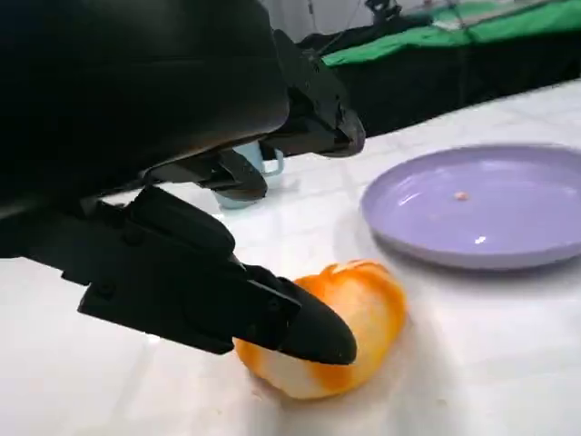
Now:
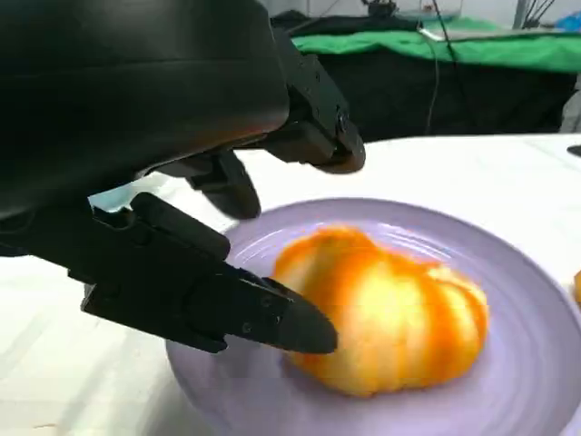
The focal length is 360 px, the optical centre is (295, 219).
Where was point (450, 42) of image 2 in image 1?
[467, 27]
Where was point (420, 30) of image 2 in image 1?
[432, 24]
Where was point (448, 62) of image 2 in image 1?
[467, 45]
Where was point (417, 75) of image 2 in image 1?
[443, 62]
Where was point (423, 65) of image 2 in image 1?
[445, 53]
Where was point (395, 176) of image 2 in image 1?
[459, 140]
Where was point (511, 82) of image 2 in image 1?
[528, 49]
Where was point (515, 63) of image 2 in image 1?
[528, 32]
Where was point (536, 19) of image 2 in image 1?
out of view
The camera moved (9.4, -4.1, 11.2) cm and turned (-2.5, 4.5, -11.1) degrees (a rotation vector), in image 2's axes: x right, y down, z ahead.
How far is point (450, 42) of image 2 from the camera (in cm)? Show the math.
In image 1: (467, 27)
Lens distortion: small
Without the rotation = (467, 27) rotated by (2.5, -4.5, 11.1) degrees = (471, 48)
Shift in x = 471 − 450 = 21 px
Pixels from centre = 471 − 295 = 176 px
Depth = (focal length × move right − pixels from centre × move ahead) / shift = (360 × 9.4 − 176 × 11.2) / 21 = (3384 − 1971.2) / 21 = 1412.8 / 21 = 67.3 cm
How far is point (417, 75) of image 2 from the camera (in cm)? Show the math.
In image 1: (443, 62)
Lens distortion: small
Without the rotation = (443, 62) rotated by (2.5, -4.5, 11.1) degrees = (442, 77)
Shift in x = 442 − 417 = 25 px
Pixels from centre = 442 − 295 = 147 px
Depth = (focal length × move right − pixels from centre × move ahead) / shift = (360 × 9.4 − 147 × 11.2) / 25 = (3384 − 1646.4) / 25 = 1737.6 / 25 = 69.5 cm
